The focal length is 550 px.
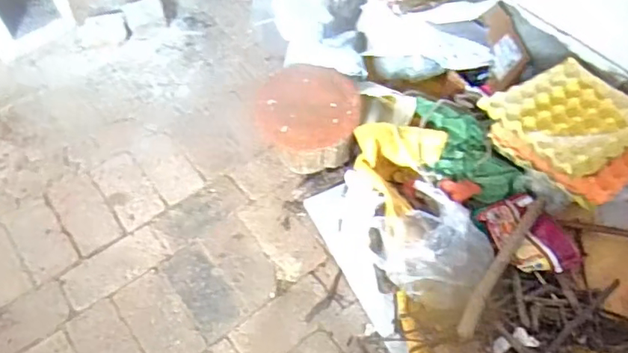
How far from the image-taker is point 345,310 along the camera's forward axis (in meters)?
1.20

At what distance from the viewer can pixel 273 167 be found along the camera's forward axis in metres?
1.42

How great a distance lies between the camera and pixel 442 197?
1.15 metres

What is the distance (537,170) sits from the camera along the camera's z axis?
1268 millimetres

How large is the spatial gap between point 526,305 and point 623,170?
353 mm

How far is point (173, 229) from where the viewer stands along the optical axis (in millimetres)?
1311

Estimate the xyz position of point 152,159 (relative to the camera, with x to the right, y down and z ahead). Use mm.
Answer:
(-420, -44, 1429)

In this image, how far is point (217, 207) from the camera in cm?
135.0

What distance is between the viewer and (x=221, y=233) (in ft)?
4.29

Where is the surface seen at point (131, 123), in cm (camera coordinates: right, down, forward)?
(-49.7, -14.6, 149.5)

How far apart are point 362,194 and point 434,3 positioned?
2.085 ft

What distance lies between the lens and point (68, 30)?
1671 millimetres

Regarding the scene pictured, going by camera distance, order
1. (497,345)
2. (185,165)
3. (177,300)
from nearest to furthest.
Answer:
1. (497,345)
2. (177,300)
3. (185,165)

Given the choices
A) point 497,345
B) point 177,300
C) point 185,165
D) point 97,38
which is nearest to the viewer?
point 497,345

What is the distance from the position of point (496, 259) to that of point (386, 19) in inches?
28.44

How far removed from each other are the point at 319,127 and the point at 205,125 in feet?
1.28

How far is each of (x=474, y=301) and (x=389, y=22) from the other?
79.8cm

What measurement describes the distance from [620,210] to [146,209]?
1.13 m

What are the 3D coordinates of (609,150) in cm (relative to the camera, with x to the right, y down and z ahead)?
(61.6, -5.4, 114.2)

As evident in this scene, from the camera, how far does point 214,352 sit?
45.27 inches

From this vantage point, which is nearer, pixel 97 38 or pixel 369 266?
pixel 369 266

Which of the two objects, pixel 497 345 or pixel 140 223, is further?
pixel 140 223
